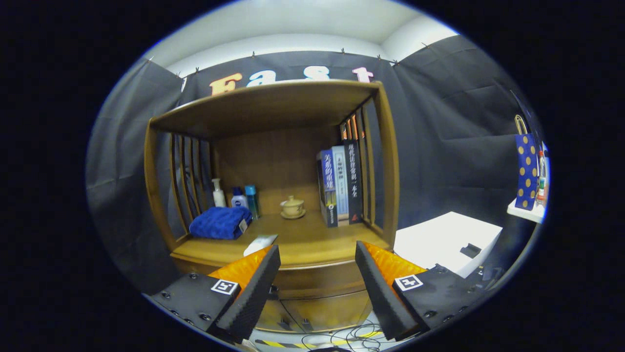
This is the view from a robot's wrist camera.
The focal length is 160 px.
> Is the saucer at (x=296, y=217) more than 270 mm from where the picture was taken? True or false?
True
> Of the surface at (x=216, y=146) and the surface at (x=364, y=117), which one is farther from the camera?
The surface at (x=216, y=146), it's more distant.
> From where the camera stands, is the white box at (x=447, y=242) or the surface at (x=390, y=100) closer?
It's the white box at (x=447, y=242).
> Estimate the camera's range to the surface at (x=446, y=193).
Depth: 917 mm.
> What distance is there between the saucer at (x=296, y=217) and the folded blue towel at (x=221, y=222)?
It comes to 271 mm.
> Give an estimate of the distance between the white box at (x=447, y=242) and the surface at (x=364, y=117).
586 mm or so.
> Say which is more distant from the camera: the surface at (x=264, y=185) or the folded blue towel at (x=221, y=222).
The surface at (x=264, y=185), by depth.
